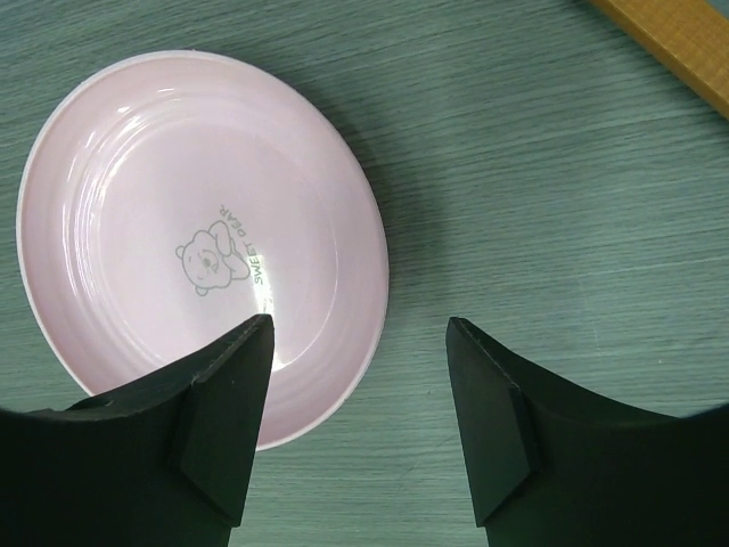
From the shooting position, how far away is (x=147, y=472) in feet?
0.214

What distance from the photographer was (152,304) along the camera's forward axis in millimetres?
247

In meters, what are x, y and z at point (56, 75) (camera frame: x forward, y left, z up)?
(0.238, 0.167, 0.107)

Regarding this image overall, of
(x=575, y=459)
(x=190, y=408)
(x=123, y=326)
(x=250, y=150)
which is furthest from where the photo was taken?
(x=123, y=326)

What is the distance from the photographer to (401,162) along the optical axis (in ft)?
0.694

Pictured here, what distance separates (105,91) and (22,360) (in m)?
0.190

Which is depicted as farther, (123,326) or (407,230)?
(123,326)

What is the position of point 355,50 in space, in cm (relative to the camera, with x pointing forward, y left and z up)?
(20.5, 0.5, 10.3)

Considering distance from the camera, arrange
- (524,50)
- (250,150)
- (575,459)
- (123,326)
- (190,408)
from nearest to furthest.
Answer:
1. (575,459)
2. (190,408)
3. (524,50)
4. (250,150)
5. (123,326)

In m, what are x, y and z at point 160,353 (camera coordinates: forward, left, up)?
(0.252, 0.117, -0.046)

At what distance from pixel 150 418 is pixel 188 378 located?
0.023 meters

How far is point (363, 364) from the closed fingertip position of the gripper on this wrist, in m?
0.062

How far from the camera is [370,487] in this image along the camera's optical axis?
0.252 meters

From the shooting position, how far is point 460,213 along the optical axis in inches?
8.30

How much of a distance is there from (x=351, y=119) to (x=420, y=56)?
0.137 feet

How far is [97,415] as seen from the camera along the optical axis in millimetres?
66

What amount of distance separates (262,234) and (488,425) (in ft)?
0.526

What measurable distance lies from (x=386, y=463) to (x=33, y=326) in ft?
0.767

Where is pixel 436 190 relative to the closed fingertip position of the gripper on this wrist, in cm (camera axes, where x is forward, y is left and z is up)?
(6.1, -3.6, 5.7)

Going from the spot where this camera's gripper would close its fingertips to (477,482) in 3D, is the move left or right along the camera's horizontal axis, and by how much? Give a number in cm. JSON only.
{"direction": "right", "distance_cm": 3.0}

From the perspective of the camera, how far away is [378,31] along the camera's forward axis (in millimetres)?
201

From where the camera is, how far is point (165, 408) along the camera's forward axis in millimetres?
73

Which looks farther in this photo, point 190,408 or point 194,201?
point 194,201

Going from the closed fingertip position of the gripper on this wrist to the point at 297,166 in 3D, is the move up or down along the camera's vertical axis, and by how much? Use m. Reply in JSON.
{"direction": "up", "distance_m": 0.069}

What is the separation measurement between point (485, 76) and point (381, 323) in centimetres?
11.9

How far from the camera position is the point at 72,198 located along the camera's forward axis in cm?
23.2

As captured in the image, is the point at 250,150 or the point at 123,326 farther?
the point at 123,326
